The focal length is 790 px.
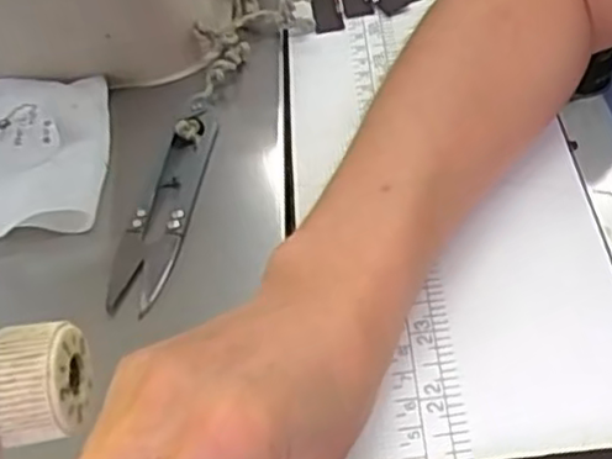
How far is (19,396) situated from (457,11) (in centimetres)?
23.1

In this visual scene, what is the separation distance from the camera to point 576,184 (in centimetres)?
31.9

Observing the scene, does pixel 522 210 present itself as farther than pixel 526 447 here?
Yes

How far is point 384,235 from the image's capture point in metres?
0.261

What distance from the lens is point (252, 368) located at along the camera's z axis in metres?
0.213

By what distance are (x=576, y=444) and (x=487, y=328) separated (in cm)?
5.4

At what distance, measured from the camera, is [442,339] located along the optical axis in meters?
0.282

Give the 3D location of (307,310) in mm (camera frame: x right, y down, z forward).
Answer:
(1, 24, 242)

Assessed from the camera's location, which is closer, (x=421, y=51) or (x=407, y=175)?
(x=407, y=175)

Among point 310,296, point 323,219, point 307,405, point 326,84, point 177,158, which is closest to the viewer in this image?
point 307,405

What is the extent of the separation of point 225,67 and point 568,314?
193mm

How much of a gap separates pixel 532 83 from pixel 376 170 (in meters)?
0.081

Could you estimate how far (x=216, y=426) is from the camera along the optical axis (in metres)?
0.195

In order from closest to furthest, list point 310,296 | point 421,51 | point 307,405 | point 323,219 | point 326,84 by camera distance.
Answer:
point 307,405
point 310,296
point 323,219
point 421,51
point 326,84

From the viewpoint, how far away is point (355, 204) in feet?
0.885

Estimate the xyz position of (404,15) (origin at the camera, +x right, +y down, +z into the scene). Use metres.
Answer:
(0.050, -0.110, 0.398)

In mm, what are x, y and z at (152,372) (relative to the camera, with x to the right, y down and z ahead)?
(-38, 36, 212)

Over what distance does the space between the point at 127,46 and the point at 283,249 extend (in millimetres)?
153

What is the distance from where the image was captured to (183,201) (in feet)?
1.092

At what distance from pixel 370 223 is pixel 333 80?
0.485 ft

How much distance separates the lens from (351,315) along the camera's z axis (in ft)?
0.806

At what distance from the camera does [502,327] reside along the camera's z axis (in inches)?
11.25

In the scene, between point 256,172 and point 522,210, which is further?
point 256,172
